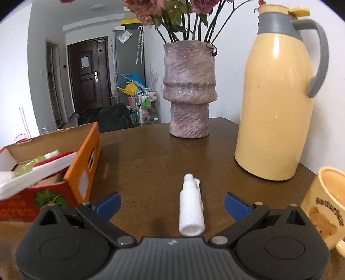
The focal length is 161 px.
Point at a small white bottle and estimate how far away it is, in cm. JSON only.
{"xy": [191, 212], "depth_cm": 17.4}
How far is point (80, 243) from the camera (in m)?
0.047
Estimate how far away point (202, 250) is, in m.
0.051
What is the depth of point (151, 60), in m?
1.929
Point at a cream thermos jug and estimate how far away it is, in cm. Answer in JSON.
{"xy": [278, 103], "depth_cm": 19.4}
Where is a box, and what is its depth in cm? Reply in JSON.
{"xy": [84, 172], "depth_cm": 21.5}
